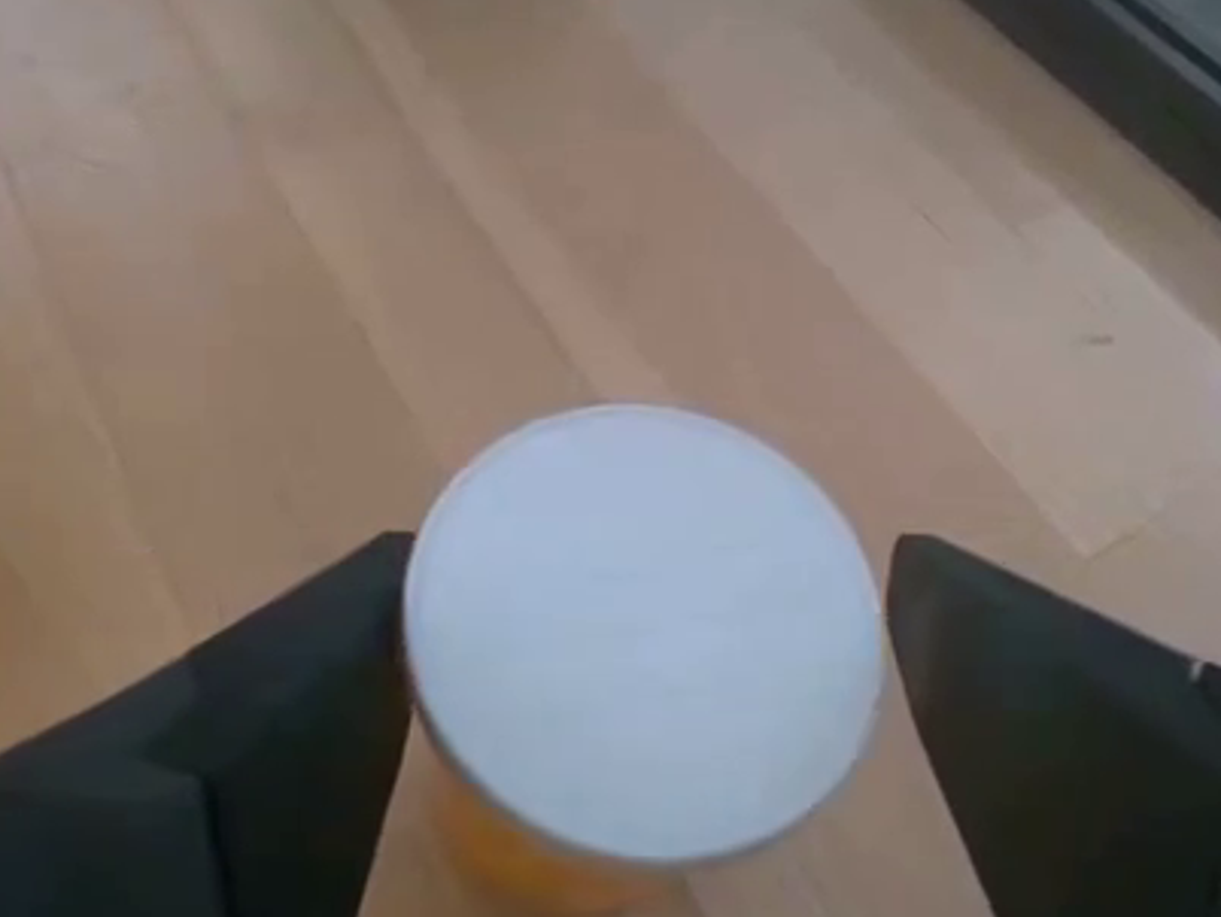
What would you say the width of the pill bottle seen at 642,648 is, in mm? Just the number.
45
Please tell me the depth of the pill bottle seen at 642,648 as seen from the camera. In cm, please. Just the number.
9.3
